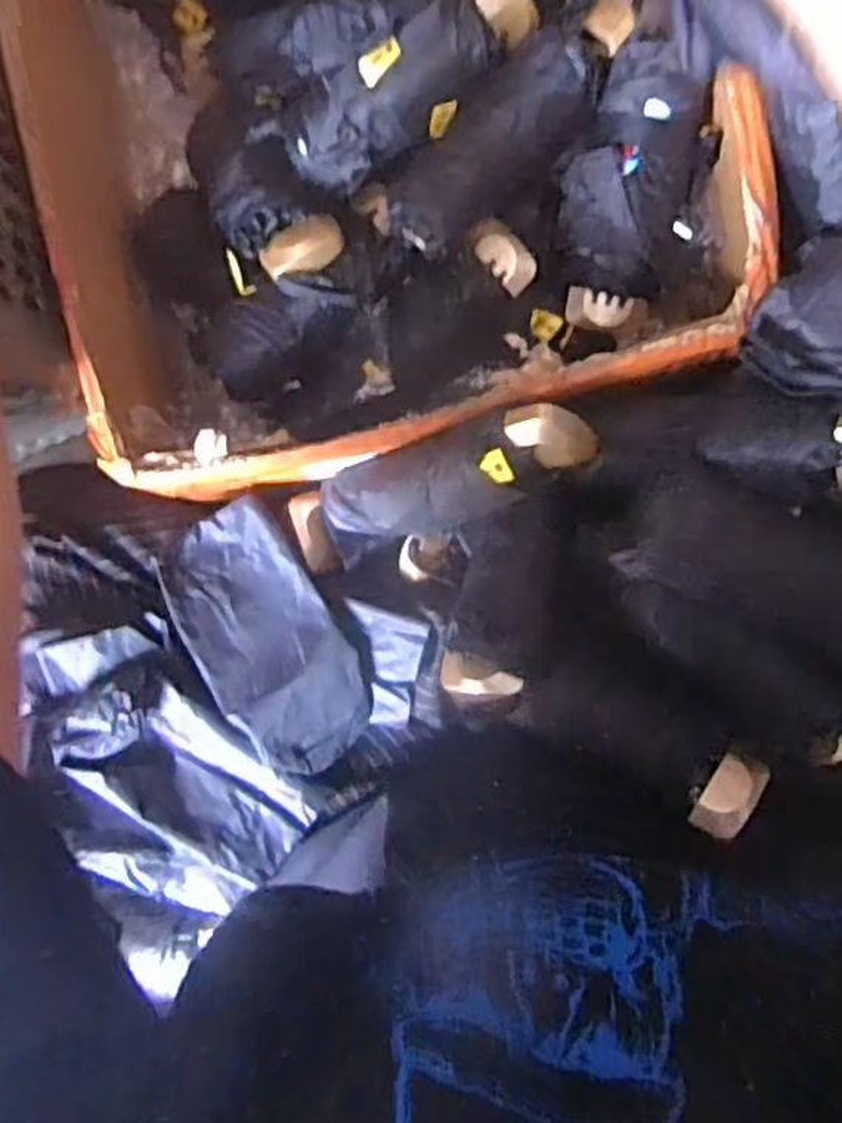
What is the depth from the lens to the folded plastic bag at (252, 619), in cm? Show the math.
Edges: (191, 526), (336, 761)
Actual span parallel to the image plane: about 17.0 cm
Apparent span = sqrt((336 - 191)^2 + (761 - 526)^2) = 276 px
Focal length: about 860 px
Distance from the camera = focal length * actual span / apparent span = 860 * 17.0 / 276 = 53.0 cm
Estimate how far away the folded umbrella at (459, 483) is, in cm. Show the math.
Edges: (328, 529), (592, 429)
Actual span parallel to the image plane: about 15.6 cm
Apparent span = sqrt((592 - 328)^2 + (529 - 429)^2) = 282 px
Distance from the camera = focal length * actual span / apparent span = 860 * 15.6 / 282 = 47.6 cm
